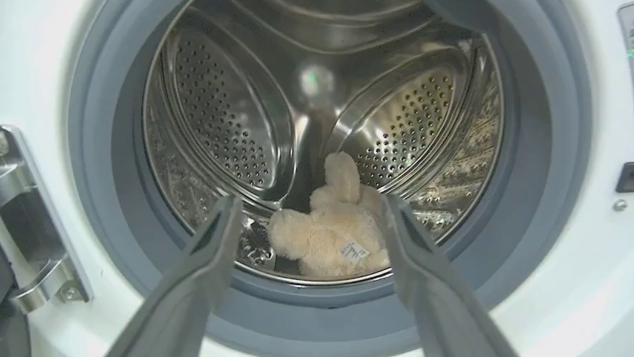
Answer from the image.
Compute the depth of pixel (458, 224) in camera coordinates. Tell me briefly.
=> 0.329 meters, roughly.
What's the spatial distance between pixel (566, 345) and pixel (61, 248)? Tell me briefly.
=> ~0.405 meters
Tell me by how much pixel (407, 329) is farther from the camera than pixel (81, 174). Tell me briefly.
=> That's about 0.062 meters.
